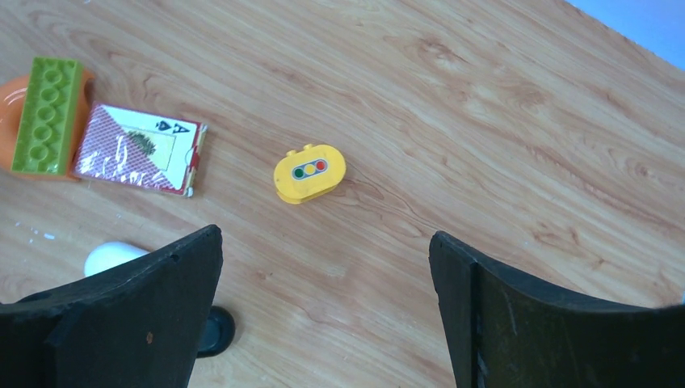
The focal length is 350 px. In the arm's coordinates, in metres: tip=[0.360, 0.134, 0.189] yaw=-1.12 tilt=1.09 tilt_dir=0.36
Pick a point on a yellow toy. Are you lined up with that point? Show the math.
Yellow toy: at (310, 170)
Where the gripper would land if it went straight down: (301, 250)
Gap right in the picture ≈ 0.004 m
Gap up in the picture ≈ 0.067 m
Picture right, in the arm's axes = (cos(yaw), sin(yaw)) = (cos(-1.12), sin(-1.12)) = (0.436, -0.900)
Picture up, in the arm's axes = (-sin(yaw), cos(yaw)) = (0.900, 0.436)
Move = gap right × picture right + gap up × picture up = 0.004 × (0.436, -0.900) + 0.067 × (0.900, 0.436) = (0.062, 0.026) m
New position = tip + move = (0.360, 0.134) + (0.062, 0.026) = (0.422, 0.160) m
Distance to move = √(0.062² + 0.026²) = 0.067 m
Lined up (within 0.02 m)? 0.067 ≥ 0.02, so no
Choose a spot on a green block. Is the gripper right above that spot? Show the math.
Green block: at (48, 113)
Where the gripper would land if it went straight down: (301, 250)
Gap right in the picture ≈ -0.207 m
Gap up in the picture ≈ 0.106 m
Picture right, in the arm's axes = (cos(yaw), sin(yaw)) = (cos(-1.12), sin(-1.12)) = (0.436, -0.900)
Picture up, in the arm's axes = (-sin(yaw), cos(yaw)) = (0.900, 0.436)
Move = gap right × picture right + gap up × picture up = -0.207 × (0.436, -0.900) + 0.106 × (0.900, 0.436) = (0.005, 0.233) m
New position = tip + move = (0.360, 0.134) + (0.005, 0.233) = (0.365, 0.367) m
Distance to move = √(0.005² + 0.233²) = 0.233 m
Lined up (within 0.02 m)? 0.233 ≥ 0.02, so no
